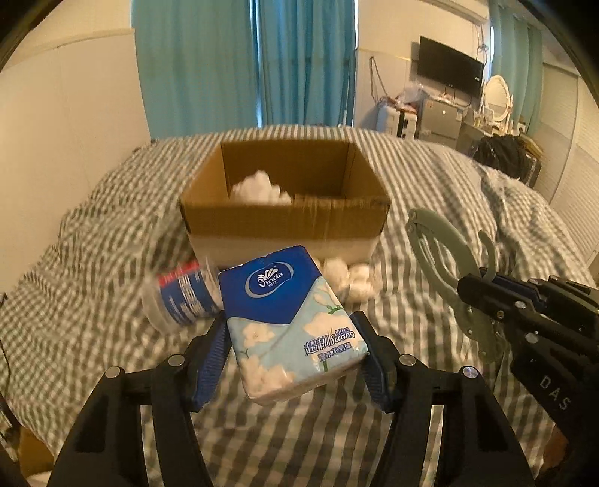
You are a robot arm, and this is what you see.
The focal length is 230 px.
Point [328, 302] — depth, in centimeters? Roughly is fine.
About 10 centimeters from the camera.
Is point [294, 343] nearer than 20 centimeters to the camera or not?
Yep
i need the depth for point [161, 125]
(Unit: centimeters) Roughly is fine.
Roughly 73 centimeters.
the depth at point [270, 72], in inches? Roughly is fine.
Point [270, 72] sits about 65 inches away.
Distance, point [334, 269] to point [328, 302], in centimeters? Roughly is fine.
~13 centimeters
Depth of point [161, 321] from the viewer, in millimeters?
Depth: 202 millimeters.
